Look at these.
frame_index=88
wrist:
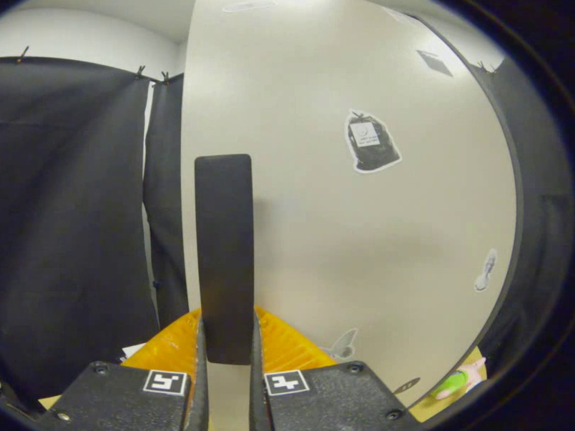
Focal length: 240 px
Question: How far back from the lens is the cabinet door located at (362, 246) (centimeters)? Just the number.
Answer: 16.2

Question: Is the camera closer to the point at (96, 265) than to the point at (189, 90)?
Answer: No

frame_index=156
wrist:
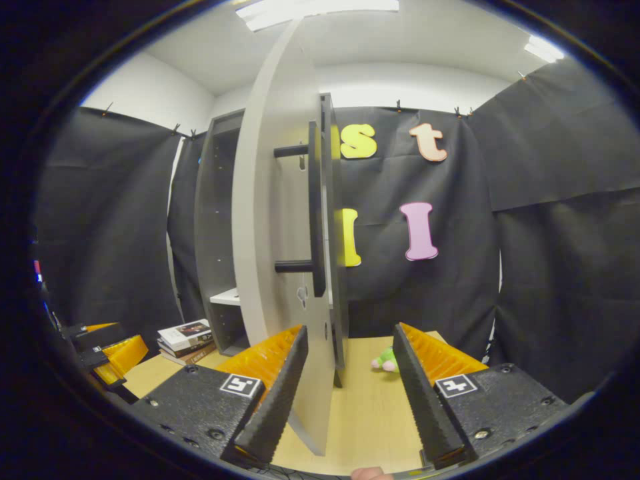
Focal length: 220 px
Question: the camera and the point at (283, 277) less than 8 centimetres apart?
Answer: No

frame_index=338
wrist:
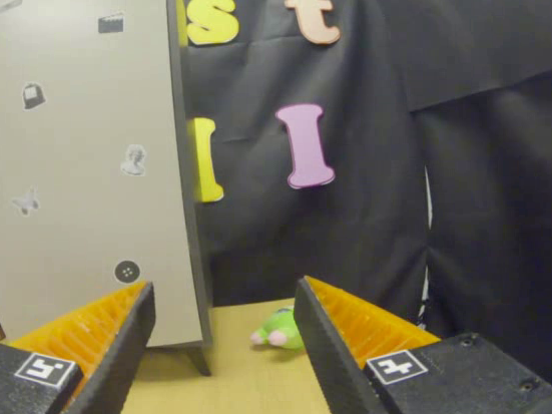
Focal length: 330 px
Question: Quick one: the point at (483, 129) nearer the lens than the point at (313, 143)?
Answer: Yes

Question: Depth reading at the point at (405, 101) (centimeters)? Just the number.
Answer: 99.7

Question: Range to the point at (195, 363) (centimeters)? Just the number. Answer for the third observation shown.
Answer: 58.3

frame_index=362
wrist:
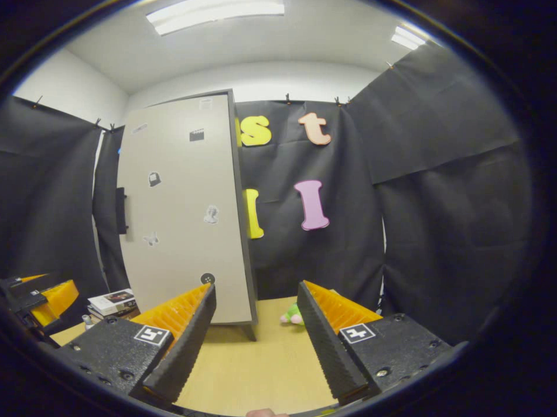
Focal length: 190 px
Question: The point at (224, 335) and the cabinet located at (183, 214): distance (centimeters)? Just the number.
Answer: 53.2

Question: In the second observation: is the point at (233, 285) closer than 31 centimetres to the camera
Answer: No

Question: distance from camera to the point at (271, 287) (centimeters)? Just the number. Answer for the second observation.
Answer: 13.2

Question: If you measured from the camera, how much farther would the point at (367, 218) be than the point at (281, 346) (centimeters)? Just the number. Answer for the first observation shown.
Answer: 6.9

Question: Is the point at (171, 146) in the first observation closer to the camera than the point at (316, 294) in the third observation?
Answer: No

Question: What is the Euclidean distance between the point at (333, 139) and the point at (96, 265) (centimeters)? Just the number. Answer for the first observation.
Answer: 57.0

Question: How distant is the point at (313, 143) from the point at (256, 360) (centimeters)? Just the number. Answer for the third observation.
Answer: 71.6

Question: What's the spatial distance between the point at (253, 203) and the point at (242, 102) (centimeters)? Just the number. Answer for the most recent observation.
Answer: 79.2

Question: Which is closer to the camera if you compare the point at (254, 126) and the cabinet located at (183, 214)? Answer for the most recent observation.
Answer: cabinet located at (183, 214)

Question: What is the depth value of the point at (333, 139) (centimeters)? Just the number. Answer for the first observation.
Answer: 16.3

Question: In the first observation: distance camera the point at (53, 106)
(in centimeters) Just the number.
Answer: 28.5

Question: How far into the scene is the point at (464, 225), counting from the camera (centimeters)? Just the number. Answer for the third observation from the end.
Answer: 81.9

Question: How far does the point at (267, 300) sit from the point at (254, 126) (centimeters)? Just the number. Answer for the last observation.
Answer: 112.3

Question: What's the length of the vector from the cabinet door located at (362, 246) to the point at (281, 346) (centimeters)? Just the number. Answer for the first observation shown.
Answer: 9.9

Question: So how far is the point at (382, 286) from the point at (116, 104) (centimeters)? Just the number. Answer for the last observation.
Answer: 253.6

